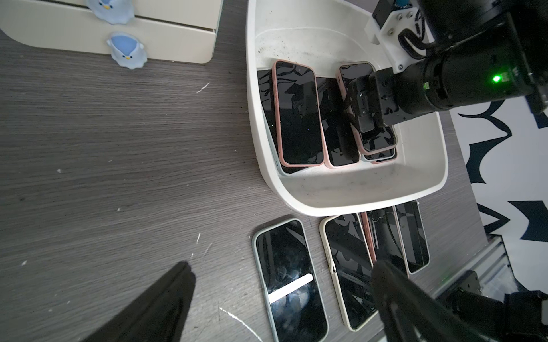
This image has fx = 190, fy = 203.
Hand cam up/down from the gripper's centerline for the top phone located at (356,70): up
the cream-white storage box located at (356,208) distance from fingertips: 152 mm
the top phone located at (356,70) left or right of hand: right
the top phone located at (356,70) depth along approach from fingertips: 307 mm
